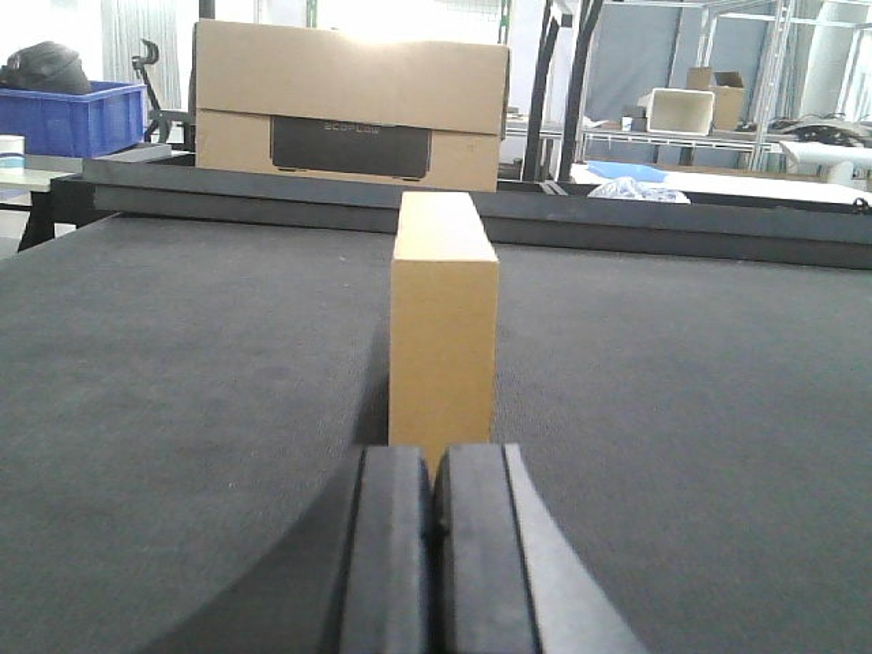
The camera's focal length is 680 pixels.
approx. length of the dark panel:
0.24 meters
the dark panel width estimate:
0.07 meters
far object the blue bin vs the dark panel:
the blue bin
